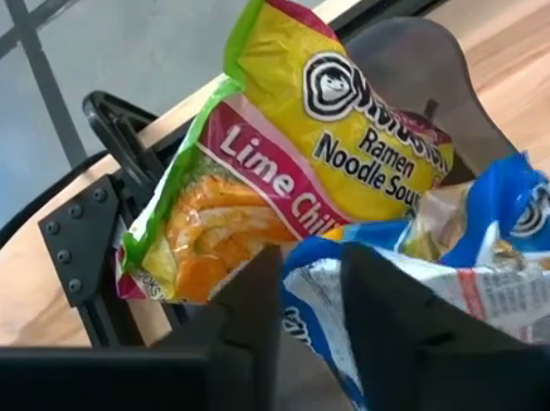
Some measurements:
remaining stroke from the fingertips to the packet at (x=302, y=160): 2.8 centimeters
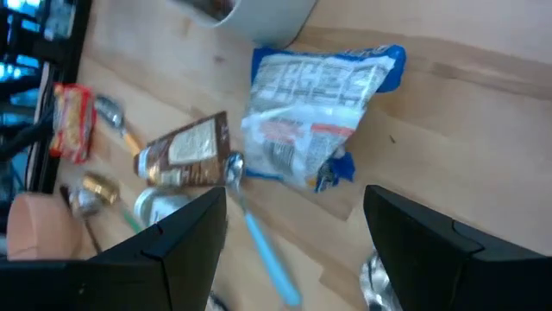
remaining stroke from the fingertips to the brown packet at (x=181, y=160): 19.9 centimeters
